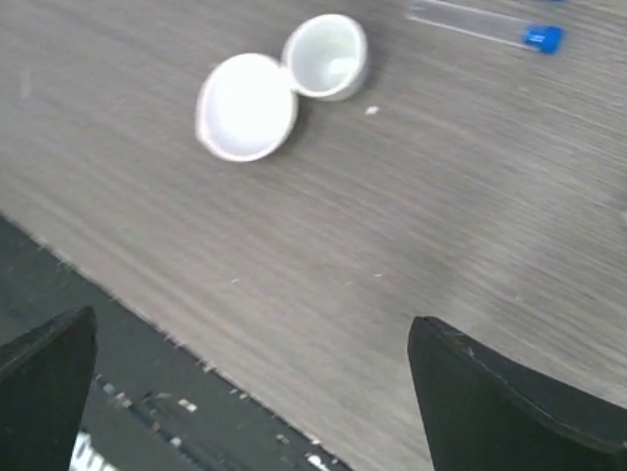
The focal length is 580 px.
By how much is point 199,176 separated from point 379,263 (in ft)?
0.439

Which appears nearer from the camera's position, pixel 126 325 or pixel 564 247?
pixel 564 247

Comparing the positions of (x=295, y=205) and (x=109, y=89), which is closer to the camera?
(x=295, y=205)

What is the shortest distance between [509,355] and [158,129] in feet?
0.869

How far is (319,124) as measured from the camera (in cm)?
35.7

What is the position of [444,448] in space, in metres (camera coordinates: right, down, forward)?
(0.027, 0.044, 0.121)

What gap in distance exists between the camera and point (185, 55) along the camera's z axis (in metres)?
0.391

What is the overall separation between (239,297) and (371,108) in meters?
0.142

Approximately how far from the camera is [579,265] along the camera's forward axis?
30.7cm

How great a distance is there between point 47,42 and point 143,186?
0.489 feet

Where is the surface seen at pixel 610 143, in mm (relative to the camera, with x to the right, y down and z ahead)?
(148, -46, 305)

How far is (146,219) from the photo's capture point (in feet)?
1.297

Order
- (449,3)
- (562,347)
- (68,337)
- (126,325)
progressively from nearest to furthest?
(68,337)
(562,347)
(449,3)
(126,325)

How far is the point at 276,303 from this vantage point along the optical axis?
0.360 m

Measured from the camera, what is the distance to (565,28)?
0.314 metres

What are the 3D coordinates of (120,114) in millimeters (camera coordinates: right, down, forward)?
(-139, -87, 407)

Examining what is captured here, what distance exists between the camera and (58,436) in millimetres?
116

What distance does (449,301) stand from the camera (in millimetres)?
327

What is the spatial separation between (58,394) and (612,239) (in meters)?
0.278

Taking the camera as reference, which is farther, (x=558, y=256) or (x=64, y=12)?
(x=64, y=12)

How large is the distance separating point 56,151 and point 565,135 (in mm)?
345

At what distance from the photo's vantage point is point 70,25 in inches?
16.80

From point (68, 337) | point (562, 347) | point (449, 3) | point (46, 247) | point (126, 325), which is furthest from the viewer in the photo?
point (46, 247)
